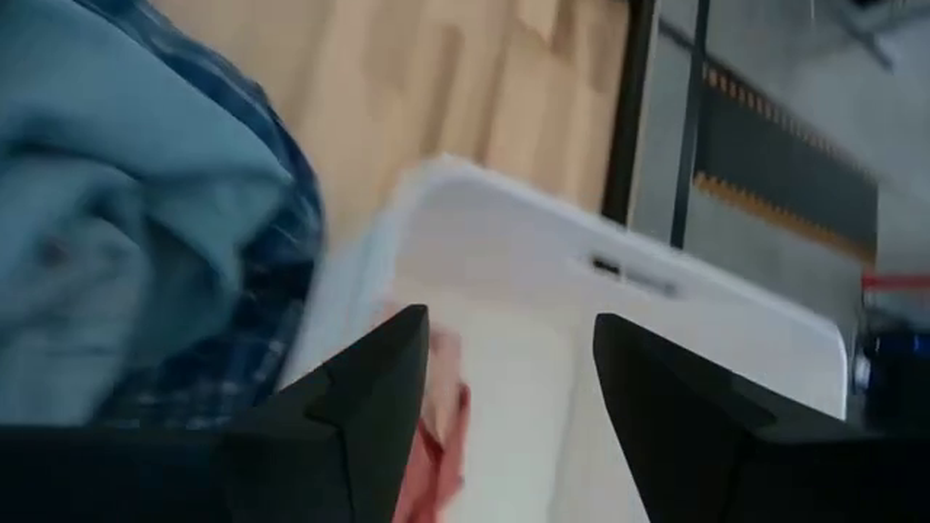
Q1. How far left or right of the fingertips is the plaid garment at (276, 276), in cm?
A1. 12.1cm to the left

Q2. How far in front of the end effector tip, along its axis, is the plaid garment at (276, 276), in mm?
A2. 160mm

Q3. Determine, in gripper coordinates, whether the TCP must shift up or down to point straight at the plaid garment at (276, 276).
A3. down

